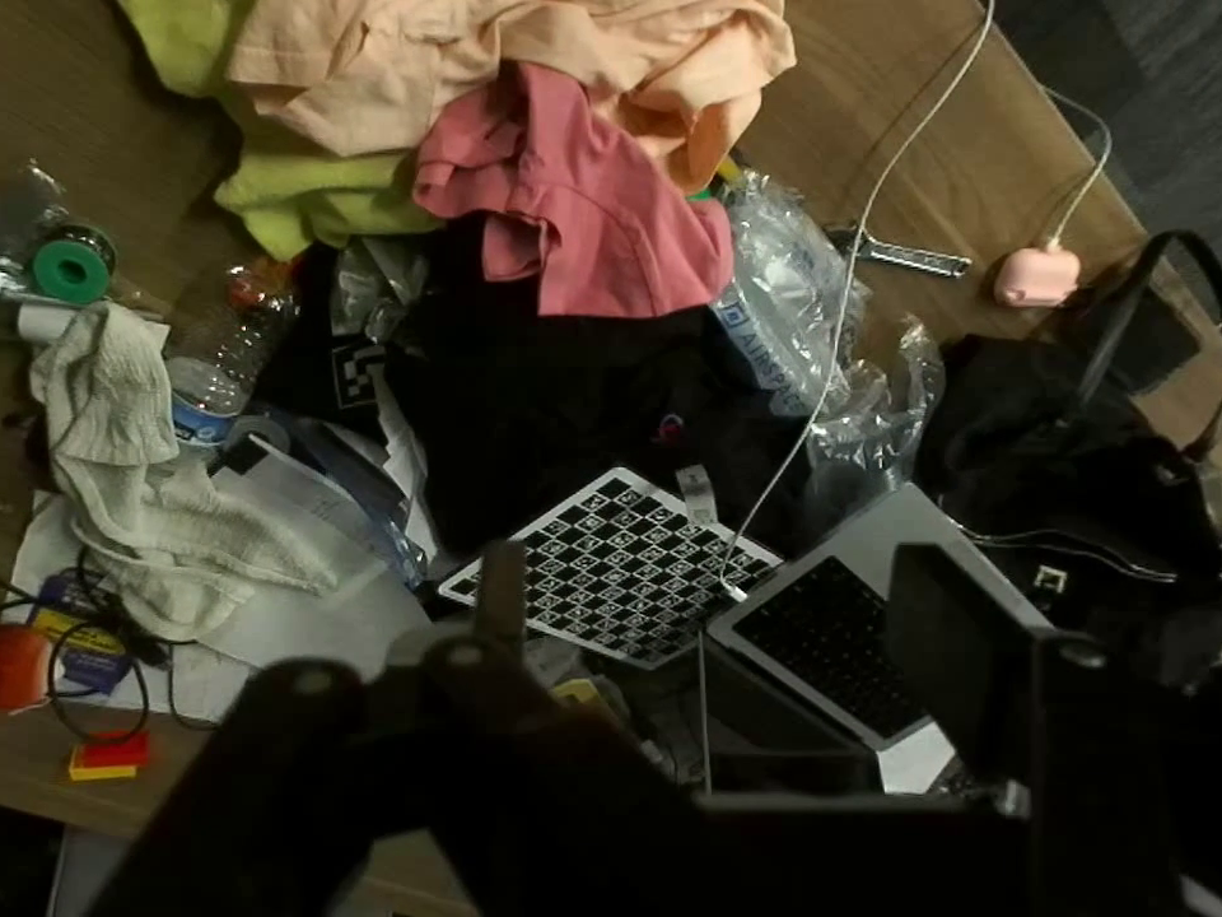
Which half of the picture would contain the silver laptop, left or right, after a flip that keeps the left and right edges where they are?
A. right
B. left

A.

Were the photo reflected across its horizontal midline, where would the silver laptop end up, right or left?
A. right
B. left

A.

